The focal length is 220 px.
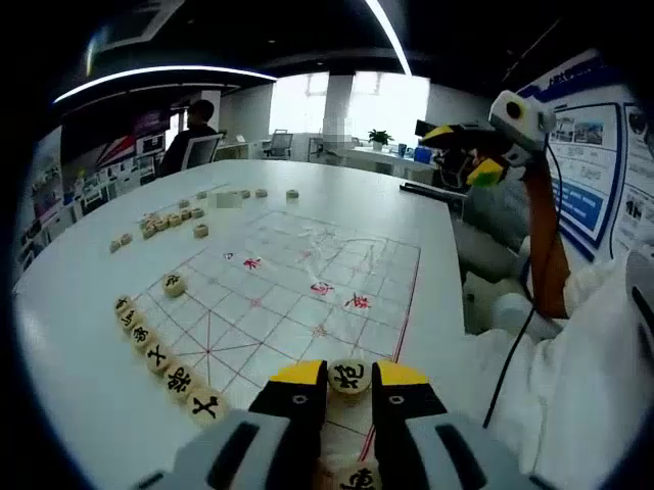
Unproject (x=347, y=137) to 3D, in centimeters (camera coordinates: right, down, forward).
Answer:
(13.3, -282.3, 421.9)

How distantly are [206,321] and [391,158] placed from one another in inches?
85.84

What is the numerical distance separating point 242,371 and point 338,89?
541.3 cm

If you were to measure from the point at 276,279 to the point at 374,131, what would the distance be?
3252 millimetres

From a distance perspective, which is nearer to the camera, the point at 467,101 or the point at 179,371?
the point at 179,371

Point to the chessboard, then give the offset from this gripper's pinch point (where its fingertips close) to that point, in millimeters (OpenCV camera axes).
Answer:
(296, 296), offset (-37, -22, 63)

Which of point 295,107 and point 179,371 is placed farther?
point 295,107

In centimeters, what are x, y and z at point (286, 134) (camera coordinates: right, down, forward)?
(-112.4, -263.9, 371.5)

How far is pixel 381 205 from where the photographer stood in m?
0.431

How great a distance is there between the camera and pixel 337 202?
0.418 metres

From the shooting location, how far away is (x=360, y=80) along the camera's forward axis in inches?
136.86

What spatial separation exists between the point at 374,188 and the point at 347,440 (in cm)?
56.2

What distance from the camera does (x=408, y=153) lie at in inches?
83.20

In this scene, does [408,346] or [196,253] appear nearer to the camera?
[408,346]

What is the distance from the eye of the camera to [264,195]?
420 millimetres

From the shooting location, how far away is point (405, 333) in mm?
164

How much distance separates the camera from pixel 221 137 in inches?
56.58

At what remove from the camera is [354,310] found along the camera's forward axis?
0.181 metres
